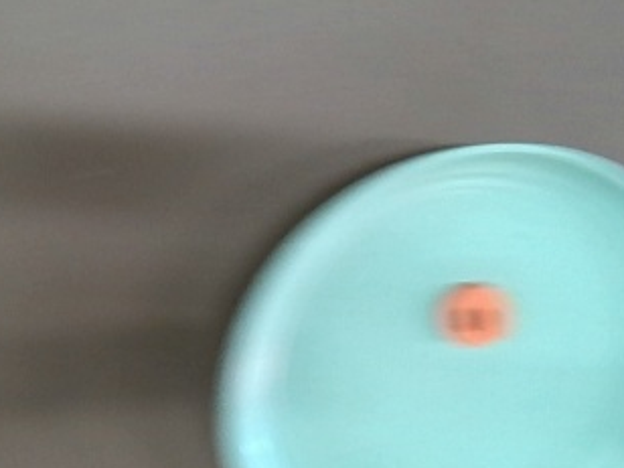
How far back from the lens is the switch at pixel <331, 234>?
No switch in this image
Where in the image do you see a green plate, and how far from the camera (in cm)?
<564, 402>, 33.8 cm
